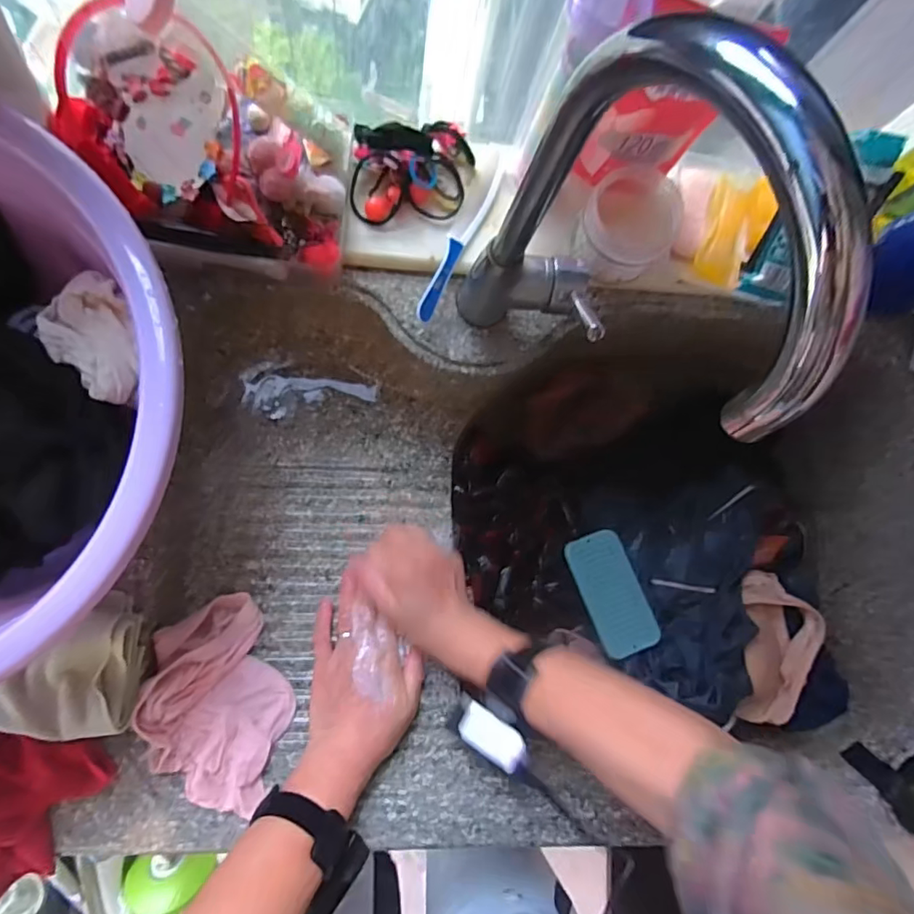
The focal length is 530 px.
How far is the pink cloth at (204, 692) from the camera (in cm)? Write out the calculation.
Edge pixels: (241, 592), (241, 818)
Actual span ~ 20.1 cm
Span in pixels = 818 - 592 = 226 px
Depth = focal length * actual span / span in pixels = 530 * 20.1 / 226 = 47.1 cm
